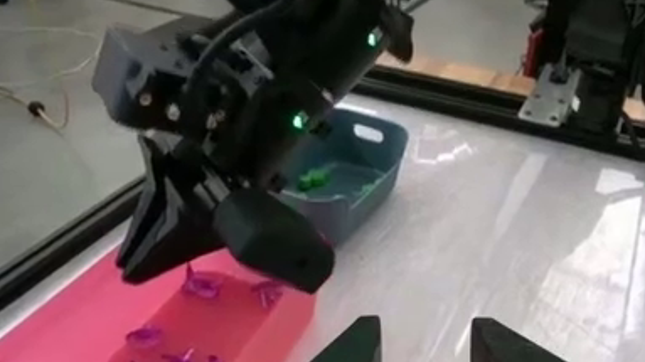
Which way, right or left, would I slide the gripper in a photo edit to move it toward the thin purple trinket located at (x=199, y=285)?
left
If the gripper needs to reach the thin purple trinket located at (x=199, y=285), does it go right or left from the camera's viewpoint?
left
